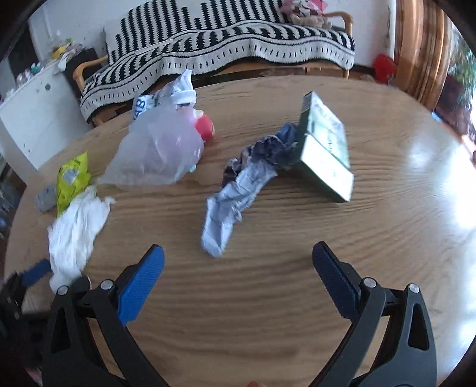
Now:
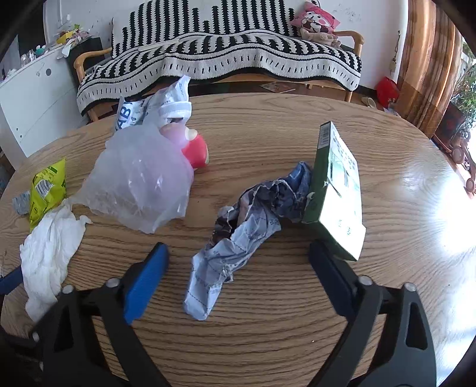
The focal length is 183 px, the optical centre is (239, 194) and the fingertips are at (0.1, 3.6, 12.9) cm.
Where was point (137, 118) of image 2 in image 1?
[152, 108]
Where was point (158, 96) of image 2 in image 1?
[166, 88]
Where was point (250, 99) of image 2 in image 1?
[247, 84]
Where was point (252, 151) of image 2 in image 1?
[252, 124]
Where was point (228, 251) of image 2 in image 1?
[235, 192]
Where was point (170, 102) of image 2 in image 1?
[178, 91]
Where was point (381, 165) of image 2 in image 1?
[370, 127]
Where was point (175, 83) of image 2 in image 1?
[179, 76]
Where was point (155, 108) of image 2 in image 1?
[165, 98]
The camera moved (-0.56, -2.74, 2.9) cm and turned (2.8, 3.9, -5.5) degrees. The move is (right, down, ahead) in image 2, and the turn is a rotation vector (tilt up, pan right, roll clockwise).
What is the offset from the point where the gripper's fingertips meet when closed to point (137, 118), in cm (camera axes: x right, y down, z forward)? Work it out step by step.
Same point in image 1: (152, 108)
Lens distortion: too large to triangulate
Depth by eye ~ 14.2 cm
Right of the camera ~ -9.6 cm
Down from the camera ~ -7.2 cm
From the fingertips = (right, down, depth) - fingertips = (-9.6, -7.2, 14.2) - (0.1, 3.6, 12.9) = (-9.7, -10.8, 1.3) cm
If I closed now, would that point be between the fingertips? no
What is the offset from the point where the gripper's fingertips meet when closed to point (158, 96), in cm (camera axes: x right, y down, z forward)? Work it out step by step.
Same point in image 1: (166, 88)
Lens distortion: too large to triangulate
Depth by eye ~ 14.2 cm
Right of the camera ~ -7.6 cm
Down from the camera ~ -9.3 cm
From the fingertips = (right, down, depth) - fingertips = (-7.6, -9.3, 14.2) - (0.1, 3.6, 12.9) = (-7.7, -12.9, 1.3) cm
If I closed now, would that point be between the fingertips? no
